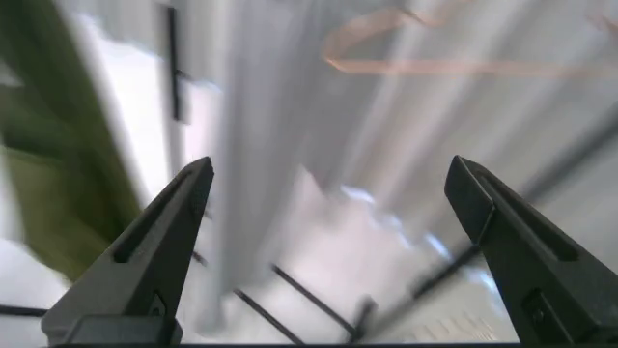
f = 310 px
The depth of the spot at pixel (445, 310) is 1.133 m.
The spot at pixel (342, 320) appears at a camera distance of 1.013 m.
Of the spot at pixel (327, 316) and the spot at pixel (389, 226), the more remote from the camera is the spot at pixel (389, 226).
